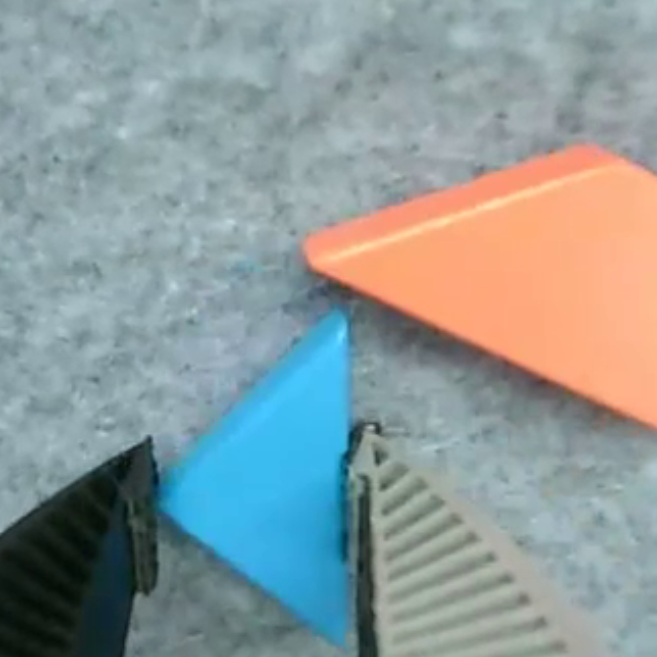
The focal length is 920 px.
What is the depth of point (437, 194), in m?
0.107
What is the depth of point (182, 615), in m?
0.134
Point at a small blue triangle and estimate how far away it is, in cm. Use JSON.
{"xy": [276, 490], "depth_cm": 11.7}
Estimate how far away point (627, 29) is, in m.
0.101
